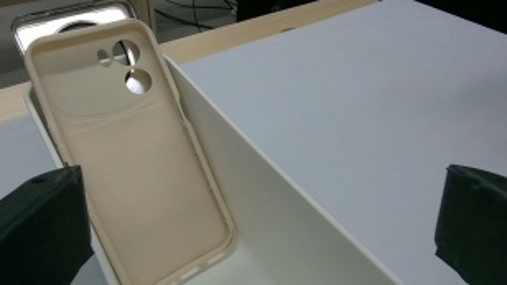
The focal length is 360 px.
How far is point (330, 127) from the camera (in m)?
0.37
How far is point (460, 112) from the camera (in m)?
0.40
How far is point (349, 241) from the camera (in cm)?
15.3
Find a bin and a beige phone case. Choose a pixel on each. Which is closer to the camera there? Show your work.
Bin: at (280, 201), depth ≈ 18.8 cm
Beige phone case: at (134, 170), depth ≈ 23.3 cm
Depths: 18.8 < 23.3
Closer to the camera: bin
